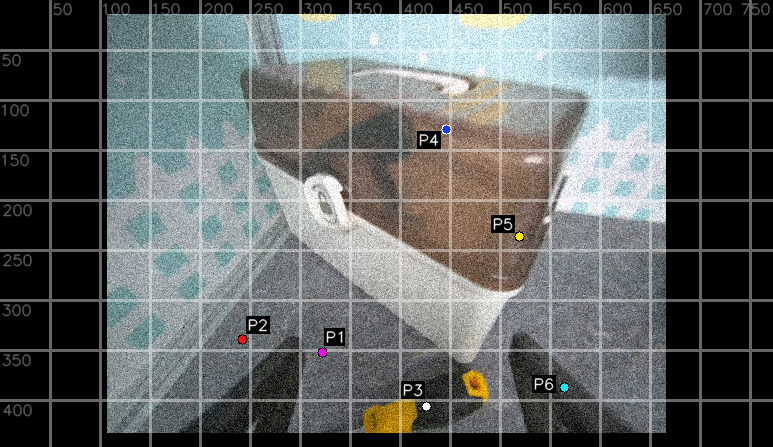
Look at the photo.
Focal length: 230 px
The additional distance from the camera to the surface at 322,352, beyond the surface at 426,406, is six centimetres.
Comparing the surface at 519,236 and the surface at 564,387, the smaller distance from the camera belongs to the surface at 564,387.
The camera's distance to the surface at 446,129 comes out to twelve centimetres.
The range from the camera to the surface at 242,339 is twenty-seven centimetres.
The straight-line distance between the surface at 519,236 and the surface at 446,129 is seven centimetres.
